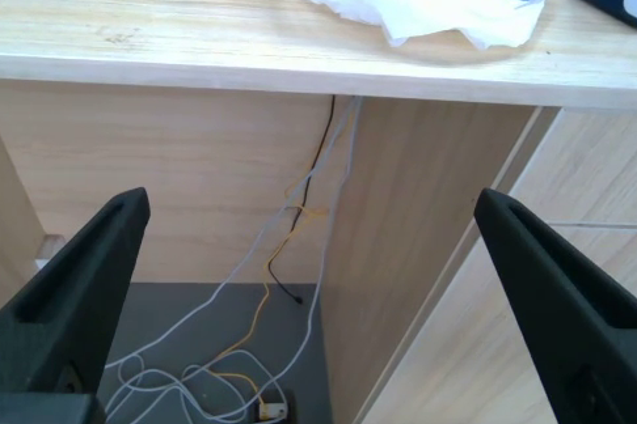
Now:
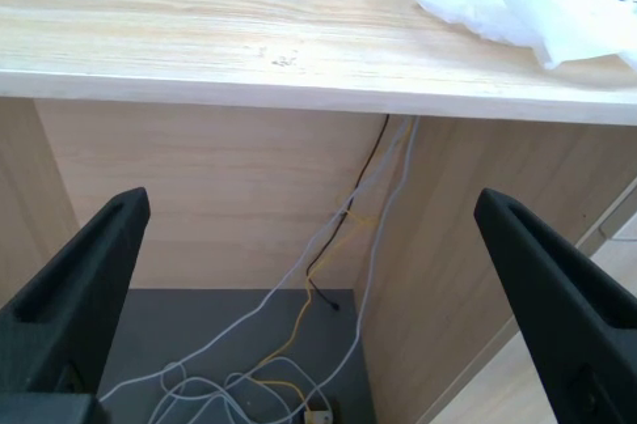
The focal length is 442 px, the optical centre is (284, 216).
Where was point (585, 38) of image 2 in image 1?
[419, 14]
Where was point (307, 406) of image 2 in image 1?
[260, 398]
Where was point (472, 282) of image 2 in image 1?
[398, 270]
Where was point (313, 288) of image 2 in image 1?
[275, 282]
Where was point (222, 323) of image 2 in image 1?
[183, 316]
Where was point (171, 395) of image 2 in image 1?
[127, 387]
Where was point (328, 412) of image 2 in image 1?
[283, 405]
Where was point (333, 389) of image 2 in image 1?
[289, 381]
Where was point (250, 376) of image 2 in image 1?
[208, 368]
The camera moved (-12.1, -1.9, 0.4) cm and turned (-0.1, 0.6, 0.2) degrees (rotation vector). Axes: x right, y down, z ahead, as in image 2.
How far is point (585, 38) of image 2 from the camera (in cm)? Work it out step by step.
In image 1: (419, 14)
Lens distortion: small
Corrected for the turn = (419, 14) rotated by (0.1, -0.6, -0.2) degrees = (413, 13)
Parallax in x = 413 − 585 = -172 px
Pixels from centre = 413 − 284 = 129 px
Depth = (focal length × move right − pixels from centre × move ahead) ÷ parallax = (442 × (-12.1) − 129 × 0.4) ÷ (-172) = (-5348.2 − 51.6) ÷ (-172) = -5399.8 ÷ (-172) = 31.4 cm
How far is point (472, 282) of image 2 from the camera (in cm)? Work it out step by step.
In image 1: (398, 270)
Lens distortion: small
Corrected for the turn = (398, 270) rotated by (0.1, -0.6, -0.2) degrees = (393, 269)
Parallax in x = 393 − 472 = -79 px
Pixels from centre = 393 − 284 = 109 px
Depth = (focal length × move right − pixels from centre × move ahead) ÷ parallax = (442 × (-12.1) − 109 × 0.4) ÷ (-79) = (-5348.2 − 43.6) ÷ (-79) = -5391.8 ÷ (-79) = 68.3 cm
